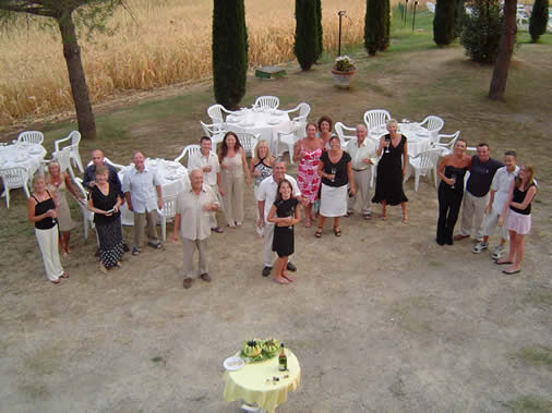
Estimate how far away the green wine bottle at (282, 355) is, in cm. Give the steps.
Endpoints: (282, 343), (283, 371)
Actual size ≈ 24.1 cm
Size in pixels = √((283 − 282)² + (371 − 343)²) = 28 px
Focal length ≈ 540 px
Distance from the camera = focal length × actual size / size in pixels = 540 × 24.1 / 28 = 464.8 cm
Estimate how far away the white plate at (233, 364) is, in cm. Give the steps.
Endpoints: (222, 363), (244, 363)
Actual size ≈ 19.0 cm
Size in pixels = 244 − 222 = 22 px
Distance from the camera = focal length × actual size / size in pixels = 540 × 19.0 / 22 = 466.4 cm
